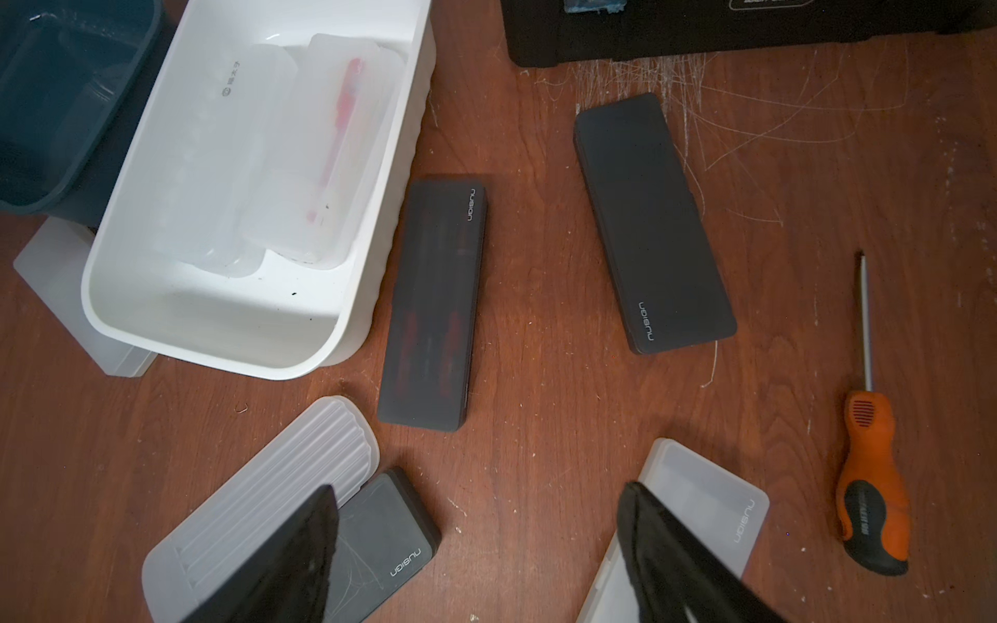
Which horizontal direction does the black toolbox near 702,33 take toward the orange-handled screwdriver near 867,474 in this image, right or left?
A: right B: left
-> A
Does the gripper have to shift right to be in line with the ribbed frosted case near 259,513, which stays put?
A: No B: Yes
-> A
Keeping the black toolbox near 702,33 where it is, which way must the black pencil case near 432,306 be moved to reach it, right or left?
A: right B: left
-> A
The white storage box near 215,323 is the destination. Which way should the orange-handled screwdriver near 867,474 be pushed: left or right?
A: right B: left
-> B
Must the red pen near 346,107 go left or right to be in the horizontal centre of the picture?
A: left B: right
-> B
